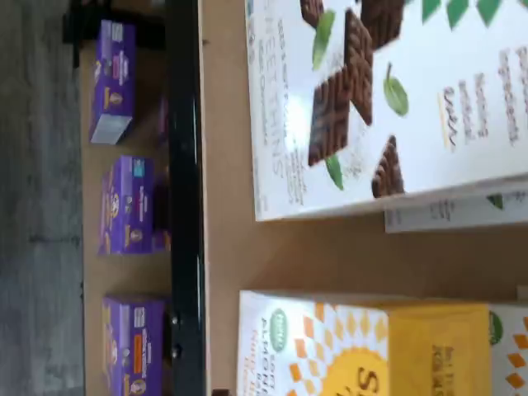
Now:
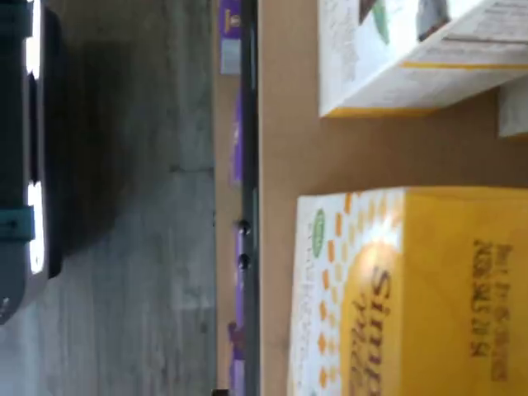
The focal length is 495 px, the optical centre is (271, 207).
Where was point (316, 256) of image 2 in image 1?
[277, 350]
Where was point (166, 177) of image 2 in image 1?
[25, 248]
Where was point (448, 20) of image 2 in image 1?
[403, 191]
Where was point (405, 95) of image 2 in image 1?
[336, 213]
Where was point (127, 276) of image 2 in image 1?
out of view
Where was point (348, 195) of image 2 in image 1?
[318, 304]
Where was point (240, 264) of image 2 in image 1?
[176, 351]
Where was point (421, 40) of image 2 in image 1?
[375, 196]
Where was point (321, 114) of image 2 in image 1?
[259, 218]
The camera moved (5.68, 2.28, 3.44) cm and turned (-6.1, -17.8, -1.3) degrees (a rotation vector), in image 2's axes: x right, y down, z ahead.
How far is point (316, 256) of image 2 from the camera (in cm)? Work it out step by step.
Same point in image 1: (277, 350)
Lens distortion: small
Corrected for the turn = (277, 350) rotated by (6.1, 17.8, 1.3) degrees = (432, 302)
Parallax in x = 432 − 316 = 116 px
Pixels from centre = 432 − 271 = 161 px
Depth = (focal length × move right − pixels from centre × move ahead) ÷ parallax = (495 × 5.68 − 161 × 3.44) ÷ 116 = (2811.6 − 553.84) ÷ 116 = 2257.76 ÷ 116 = 19.5 cm
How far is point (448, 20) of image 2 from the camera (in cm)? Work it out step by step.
Same point in image 1: (403, 191)
Lens distortion: small
Corrected for the turn = (403, 191) rotated by (6.1, 17.8, 1.3) degrees = (593, 136)
Parallax in x = 593 − 448 = 145 px
Pixels from centre = 593 − 271 = 322 px
Depth = (focal length × move right − pixels from centre × move ahead) ÷ parallax = (495 × 5.68 − 322 × 3.44) ÷ 145 = (2811.6 − 1107.68) ÷ 145 = 1703.92 ÷ 145 = 11.8 cm
